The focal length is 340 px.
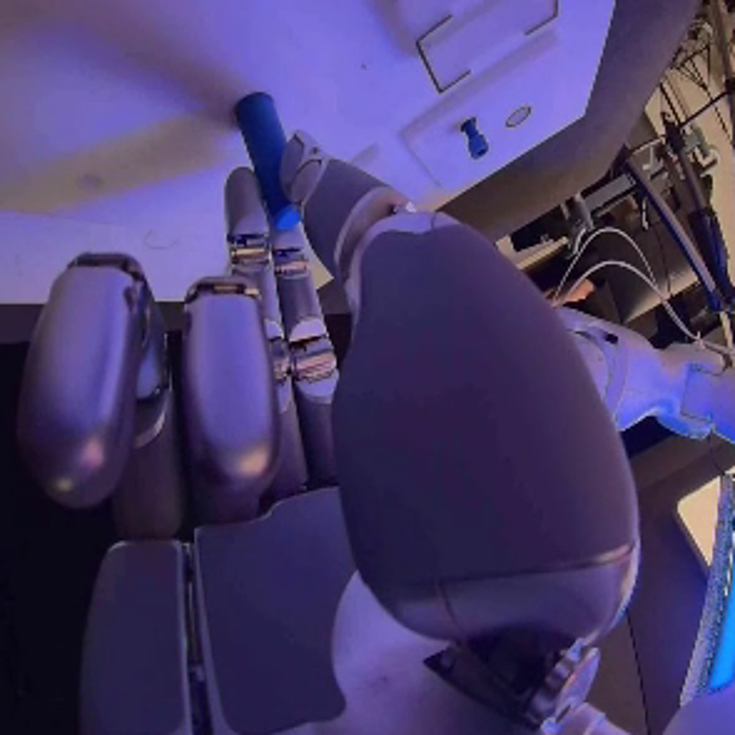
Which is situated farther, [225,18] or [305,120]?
[305,120]

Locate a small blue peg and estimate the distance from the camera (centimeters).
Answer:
(260, 150), 10.8 centimeters

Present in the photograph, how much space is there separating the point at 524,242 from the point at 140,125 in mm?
1743

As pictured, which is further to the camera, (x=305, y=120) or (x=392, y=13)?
(x=305, y=120)

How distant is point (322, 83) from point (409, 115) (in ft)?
0.22

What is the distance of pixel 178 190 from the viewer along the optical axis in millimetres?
147

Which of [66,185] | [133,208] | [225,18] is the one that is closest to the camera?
[225,18]

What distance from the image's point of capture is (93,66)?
0.225 feet

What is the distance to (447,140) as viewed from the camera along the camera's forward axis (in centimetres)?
20.4

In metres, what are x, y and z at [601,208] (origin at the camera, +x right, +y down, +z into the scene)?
(1.021, -0.505, 1.165)

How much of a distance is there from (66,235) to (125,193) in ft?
0.15

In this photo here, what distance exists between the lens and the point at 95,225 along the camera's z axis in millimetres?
135

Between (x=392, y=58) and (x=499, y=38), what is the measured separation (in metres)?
0.05

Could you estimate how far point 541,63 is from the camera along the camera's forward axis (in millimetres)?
161

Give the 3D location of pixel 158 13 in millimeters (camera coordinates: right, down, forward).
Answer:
(-67, -85, 66)

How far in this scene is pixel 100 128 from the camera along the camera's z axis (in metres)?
0.09

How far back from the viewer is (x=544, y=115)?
0.23 m

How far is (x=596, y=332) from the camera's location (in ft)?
1.05
